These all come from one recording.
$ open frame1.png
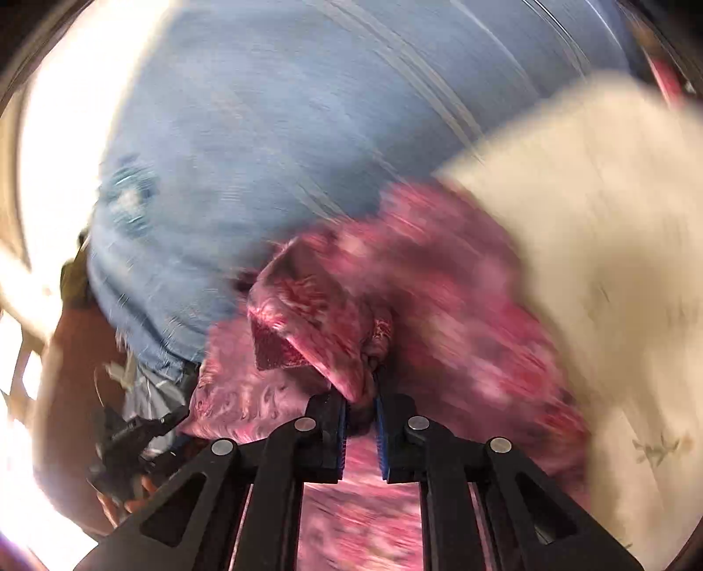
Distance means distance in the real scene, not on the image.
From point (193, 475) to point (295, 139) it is 26.6 centimeters.
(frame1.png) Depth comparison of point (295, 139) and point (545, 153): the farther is point (295, 139).
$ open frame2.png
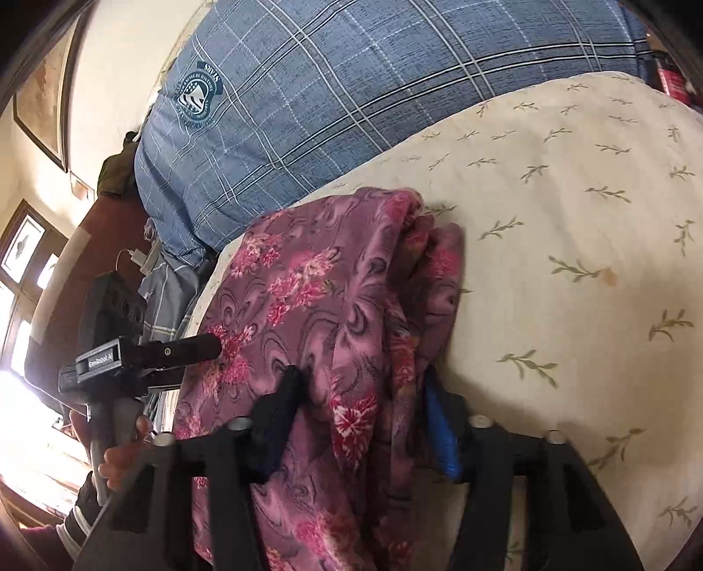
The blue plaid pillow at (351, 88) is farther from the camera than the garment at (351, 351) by 16.3 centimeters.
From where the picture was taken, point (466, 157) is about 19.4 centimeters away.
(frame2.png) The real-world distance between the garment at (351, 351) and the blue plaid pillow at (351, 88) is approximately 33.0 centimeters.
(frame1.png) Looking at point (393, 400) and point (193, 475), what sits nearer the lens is point (193, 475).
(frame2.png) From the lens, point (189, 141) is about 41.8 centimeters away.
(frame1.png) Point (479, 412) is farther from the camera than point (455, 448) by 3.2 centimeters.
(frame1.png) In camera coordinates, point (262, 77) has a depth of 18.6 centimeters.
